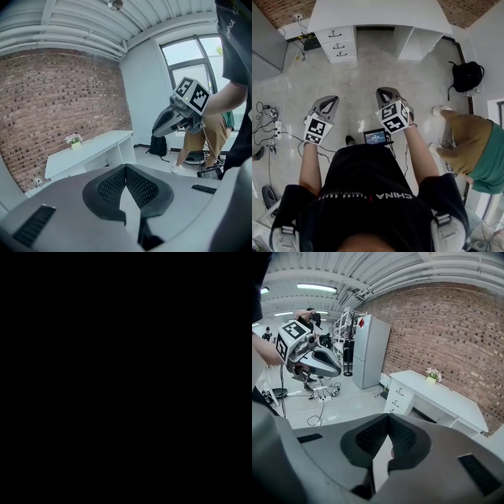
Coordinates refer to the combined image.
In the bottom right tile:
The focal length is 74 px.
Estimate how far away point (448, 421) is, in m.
0.644
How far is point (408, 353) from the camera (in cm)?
138.6
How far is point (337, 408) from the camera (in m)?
1.067
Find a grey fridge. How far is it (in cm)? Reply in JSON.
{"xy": [370, 353], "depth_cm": 143.5}
